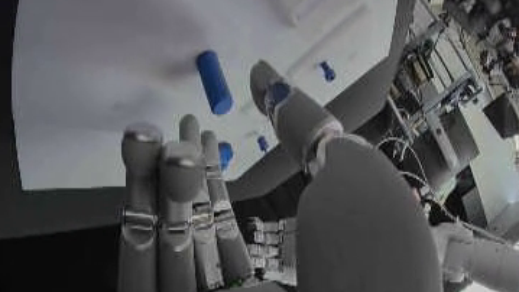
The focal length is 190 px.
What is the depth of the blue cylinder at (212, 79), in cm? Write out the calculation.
Real size ≈ 4.4 cm
Edges: (204, 52), (224, 114)
Size in pixels = sqrt((224 - 204)^2 + (114 - 52)^2) = 65 px
Depth = focal length * real size / size in pixels = 190 * 4.4 / 65 = 12.9 cm
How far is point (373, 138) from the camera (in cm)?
128.3
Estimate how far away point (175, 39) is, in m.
0.12
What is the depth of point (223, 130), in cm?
25.6
